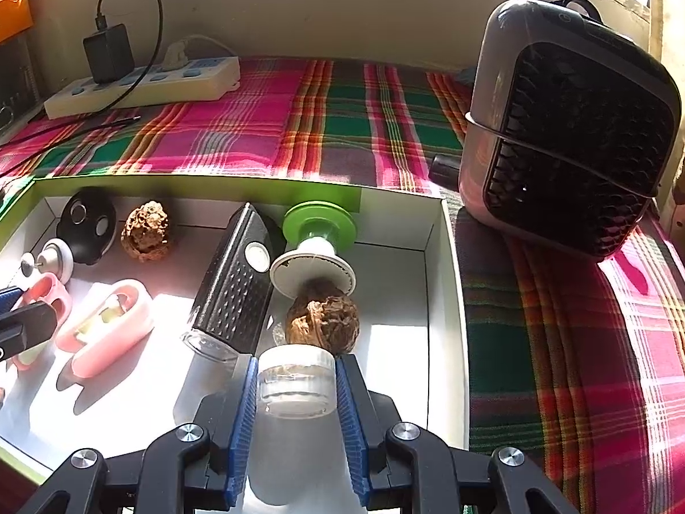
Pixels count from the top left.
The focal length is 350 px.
How wide do my fingers need to spread to hold the black grater near (x=226, y=317)? Roughly is fine. 0.03 metres
Report the point-to-point distance between the white lid near (x=284, y=354) and the black grater near (x=226, y=317). Roughly is fine. 0.03 metres
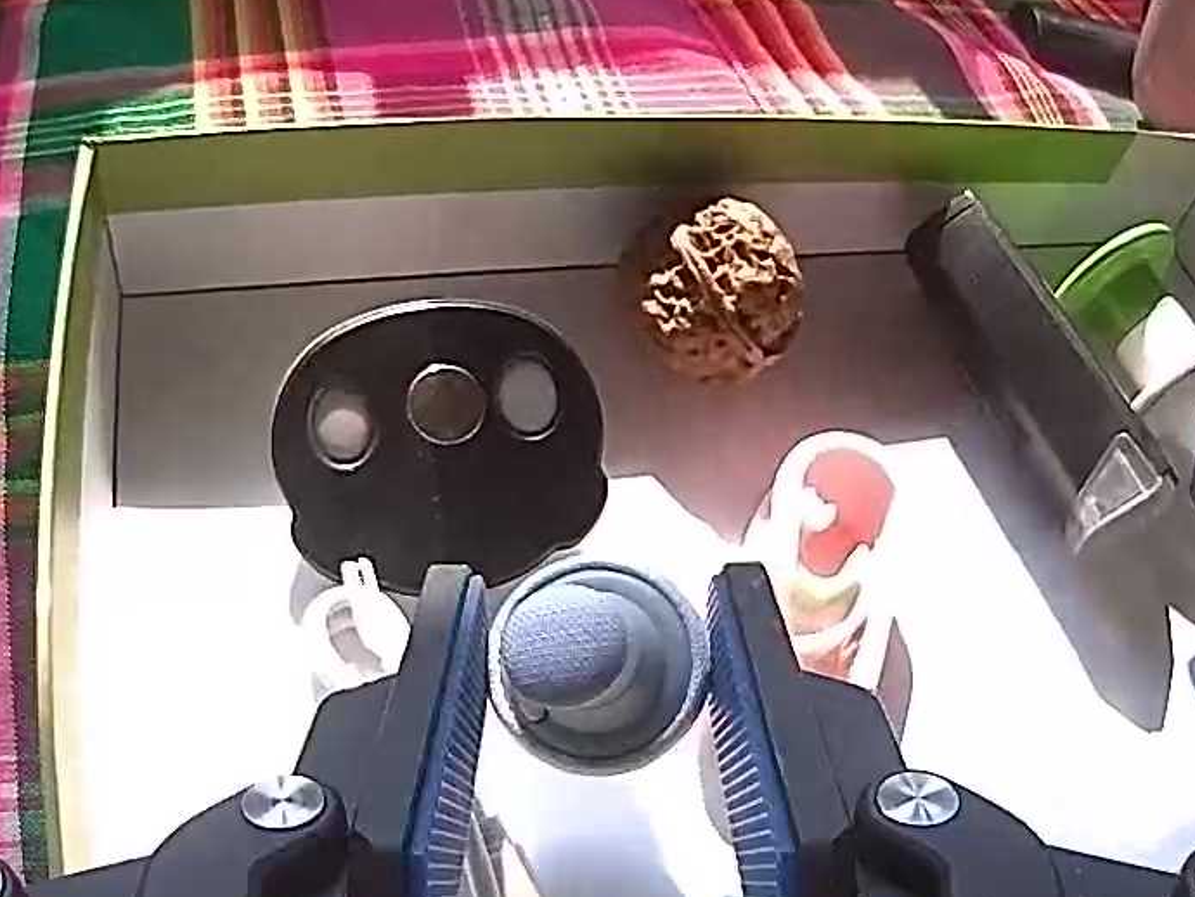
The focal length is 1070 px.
How wide do my fingers need to spread to hold the walnut near (x=714, y=269)? Roughly is fine. 0.03 metres
